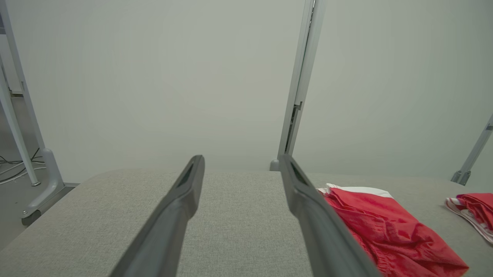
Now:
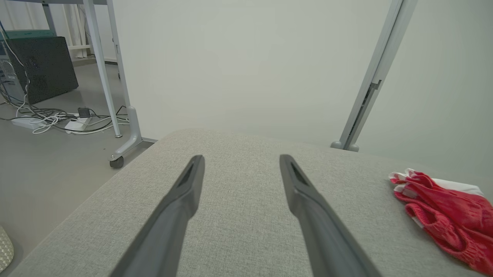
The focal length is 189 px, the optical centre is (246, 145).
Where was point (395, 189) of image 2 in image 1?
hidden
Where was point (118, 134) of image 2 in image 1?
[34, 182]
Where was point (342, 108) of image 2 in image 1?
[275, 129]
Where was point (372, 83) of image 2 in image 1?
[295, 103]
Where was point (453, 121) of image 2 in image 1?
[367, 130]
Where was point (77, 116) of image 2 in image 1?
out of view
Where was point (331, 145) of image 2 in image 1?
[270, 165]
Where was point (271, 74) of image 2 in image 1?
[203, 103]
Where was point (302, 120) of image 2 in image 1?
[240, 144]
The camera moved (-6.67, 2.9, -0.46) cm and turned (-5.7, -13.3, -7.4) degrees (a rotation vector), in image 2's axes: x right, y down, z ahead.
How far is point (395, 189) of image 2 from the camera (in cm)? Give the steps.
Same point in image 1: hidden, so can't triangulate
Depth ≈ 31.4 cm
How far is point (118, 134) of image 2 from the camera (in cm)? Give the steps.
Same point in image 1: (34, 182)
Lens distortion: too large to triangulate
Depth ≈ 116.8 cm
